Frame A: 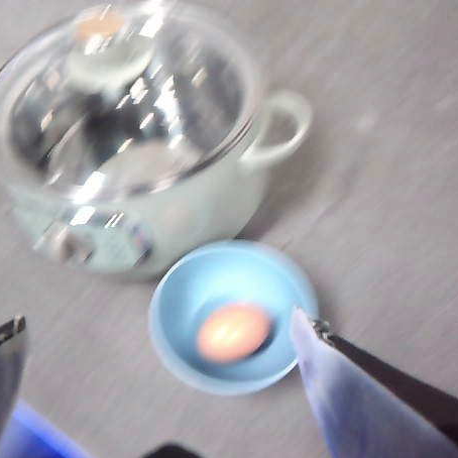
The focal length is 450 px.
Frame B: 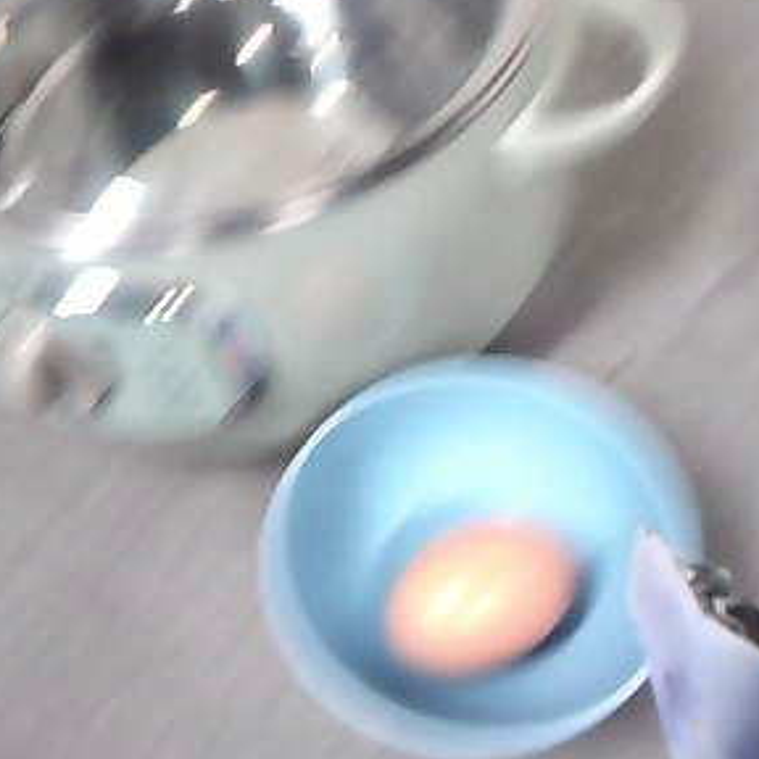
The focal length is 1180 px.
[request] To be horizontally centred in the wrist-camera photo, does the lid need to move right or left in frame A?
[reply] right
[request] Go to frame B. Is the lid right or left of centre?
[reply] left
